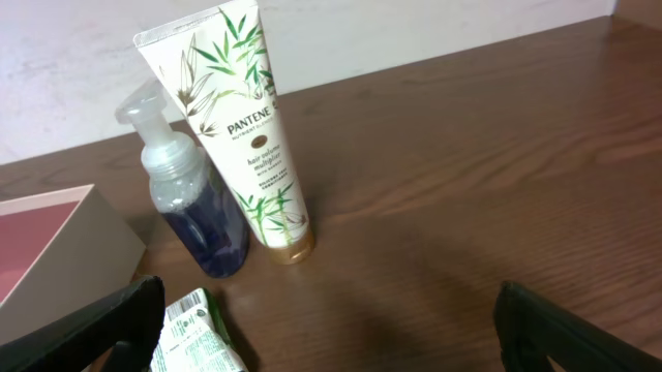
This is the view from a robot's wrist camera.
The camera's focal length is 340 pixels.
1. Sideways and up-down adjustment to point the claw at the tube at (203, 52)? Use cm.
left 7.5, then up 6.0
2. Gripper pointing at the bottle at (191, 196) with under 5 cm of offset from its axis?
no
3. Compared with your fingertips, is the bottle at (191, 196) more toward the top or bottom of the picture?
top
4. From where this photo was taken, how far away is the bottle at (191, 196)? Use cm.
25.9
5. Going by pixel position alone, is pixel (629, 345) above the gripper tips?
no
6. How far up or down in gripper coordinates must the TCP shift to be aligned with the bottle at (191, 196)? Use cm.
down 4.5
